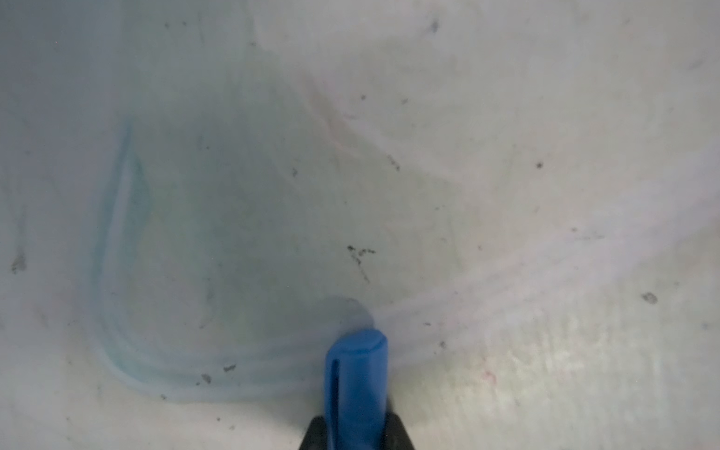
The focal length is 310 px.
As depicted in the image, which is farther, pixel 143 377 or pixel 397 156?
pixel 143 377

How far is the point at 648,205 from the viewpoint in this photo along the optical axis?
0.237 feet

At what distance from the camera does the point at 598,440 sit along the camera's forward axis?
86 millimetres

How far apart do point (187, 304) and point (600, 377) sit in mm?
116

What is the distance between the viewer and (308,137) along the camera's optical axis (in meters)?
0.076

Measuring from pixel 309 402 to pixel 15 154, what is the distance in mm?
104

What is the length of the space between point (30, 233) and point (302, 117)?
3.45 inches

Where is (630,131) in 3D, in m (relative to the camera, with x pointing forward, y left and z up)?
(0.070, -0.058, 0.018)

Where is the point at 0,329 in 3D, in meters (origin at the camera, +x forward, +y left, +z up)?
(0.098, 0.119, -0.032)

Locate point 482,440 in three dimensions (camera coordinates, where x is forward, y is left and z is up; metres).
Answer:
(0.090, -0.036, -0.060)

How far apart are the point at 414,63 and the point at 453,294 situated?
0.172 ft

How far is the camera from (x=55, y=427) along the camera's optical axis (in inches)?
4.16

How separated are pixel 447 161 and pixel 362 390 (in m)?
0.058

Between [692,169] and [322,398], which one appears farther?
[322,398]

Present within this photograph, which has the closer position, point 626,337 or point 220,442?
point 626,337

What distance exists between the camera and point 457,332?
0.273ft

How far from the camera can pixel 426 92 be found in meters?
0.072

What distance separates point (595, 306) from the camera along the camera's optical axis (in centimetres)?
7.8

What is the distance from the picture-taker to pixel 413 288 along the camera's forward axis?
8.2 centimetres

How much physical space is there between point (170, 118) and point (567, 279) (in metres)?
0.105

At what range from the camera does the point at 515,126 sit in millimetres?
72
